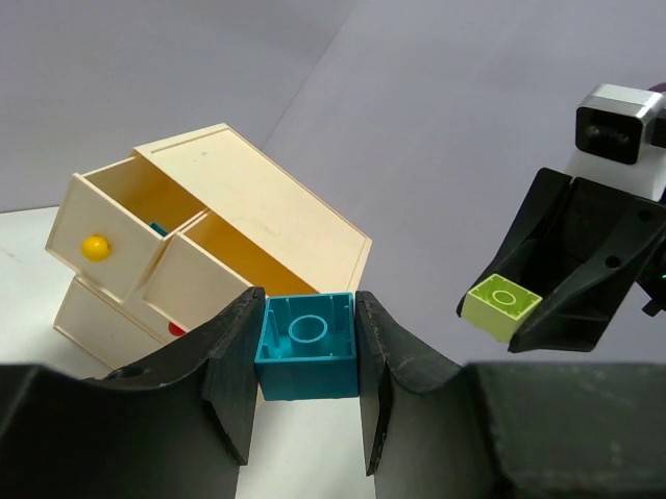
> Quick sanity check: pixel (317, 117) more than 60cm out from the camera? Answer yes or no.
Yes
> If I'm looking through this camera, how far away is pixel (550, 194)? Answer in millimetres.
282mm
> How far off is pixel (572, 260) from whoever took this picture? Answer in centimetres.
28.4cm
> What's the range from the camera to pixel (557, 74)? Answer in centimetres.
64.5cm
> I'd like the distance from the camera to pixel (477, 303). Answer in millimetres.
243mm
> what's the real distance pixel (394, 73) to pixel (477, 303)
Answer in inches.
23.9in
